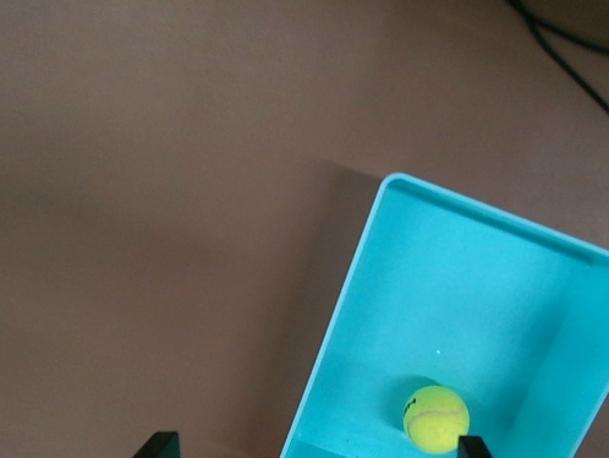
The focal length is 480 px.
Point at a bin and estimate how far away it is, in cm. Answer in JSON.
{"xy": [473, 296], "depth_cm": 48.5}
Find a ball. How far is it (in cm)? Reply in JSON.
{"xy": [434, 419], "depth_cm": 45.3}
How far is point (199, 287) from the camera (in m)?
0.489
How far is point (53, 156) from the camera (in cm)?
46.1
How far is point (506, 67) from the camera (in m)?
0.435
